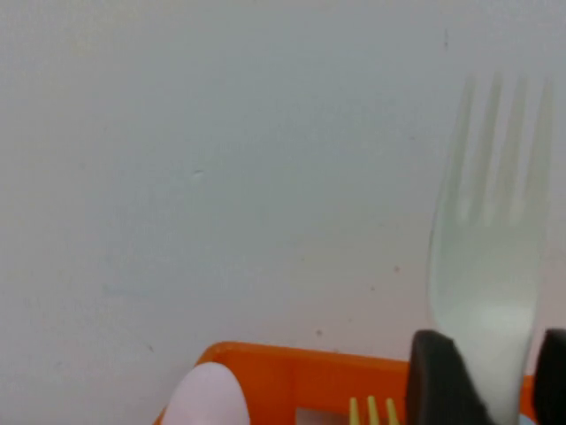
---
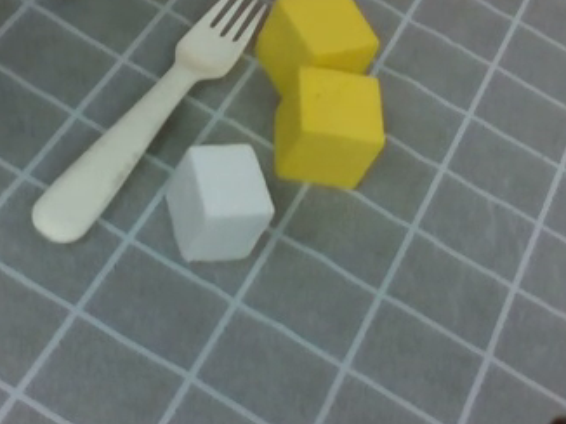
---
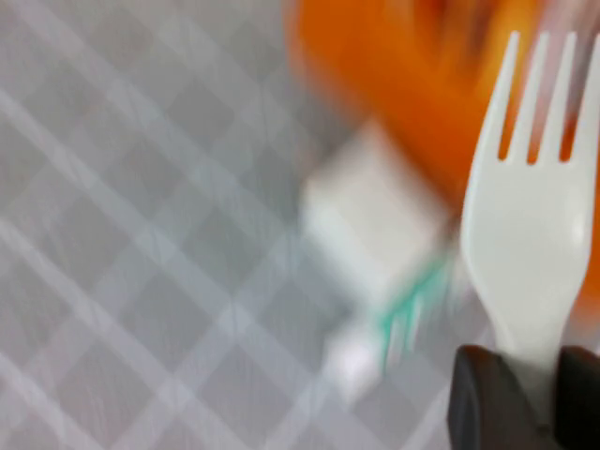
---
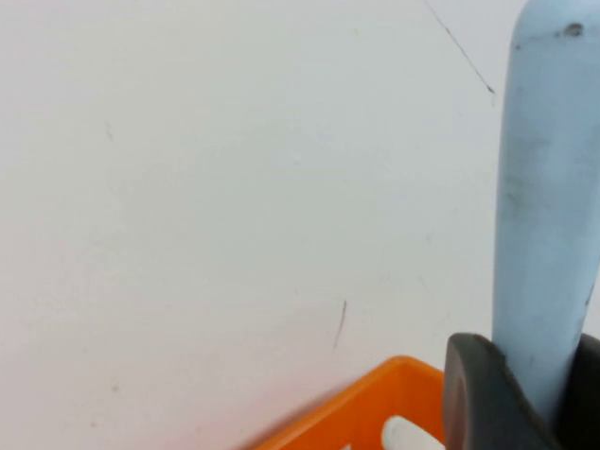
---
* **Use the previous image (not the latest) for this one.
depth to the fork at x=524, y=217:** 12.1 cm.
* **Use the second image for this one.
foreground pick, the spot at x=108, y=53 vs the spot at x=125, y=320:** The spot at x=125, y=320.
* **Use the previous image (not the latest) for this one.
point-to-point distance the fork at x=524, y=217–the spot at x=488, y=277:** 1.5 cm.
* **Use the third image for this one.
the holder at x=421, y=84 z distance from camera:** 25.2 cm.
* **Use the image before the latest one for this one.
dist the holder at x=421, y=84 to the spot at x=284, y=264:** 10.9 cm.
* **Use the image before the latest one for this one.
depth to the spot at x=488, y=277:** 12.2 cm.
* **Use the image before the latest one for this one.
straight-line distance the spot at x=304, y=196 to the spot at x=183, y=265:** 7.2 cm.
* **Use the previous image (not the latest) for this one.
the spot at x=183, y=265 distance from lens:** 28.3 cm.
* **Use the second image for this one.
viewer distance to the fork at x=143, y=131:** 41.5 cm.
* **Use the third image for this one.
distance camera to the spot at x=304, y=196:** 30.1 cm.
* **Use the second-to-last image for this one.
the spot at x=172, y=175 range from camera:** 29.1 cm.
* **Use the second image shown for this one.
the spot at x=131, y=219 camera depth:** 40.4 cm.
